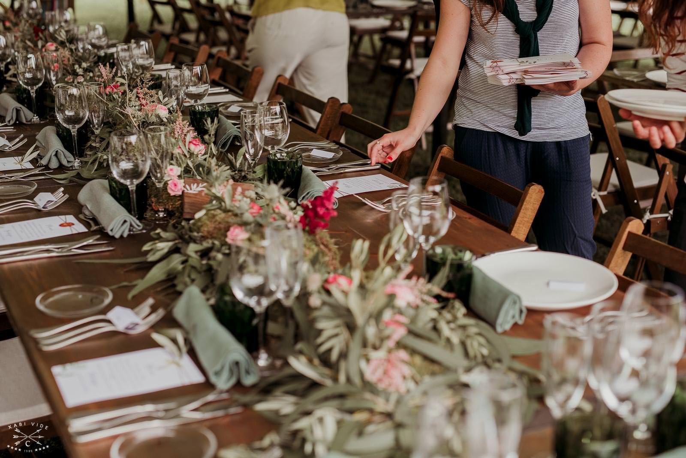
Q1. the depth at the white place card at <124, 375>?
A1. 174.7 cm

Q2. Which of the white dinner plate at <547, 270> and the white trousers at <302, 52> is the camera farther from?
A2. the white trousers

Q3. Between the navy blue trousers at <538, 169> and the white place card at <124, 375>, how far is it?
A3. 140.0 cm

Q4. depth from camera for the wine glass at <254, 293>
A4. 173.2 cm

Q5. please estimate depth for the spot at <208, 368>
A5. 171.2 cm

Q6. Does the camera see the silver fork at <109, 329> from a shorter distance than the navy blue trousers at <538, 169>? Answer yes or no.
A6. yes

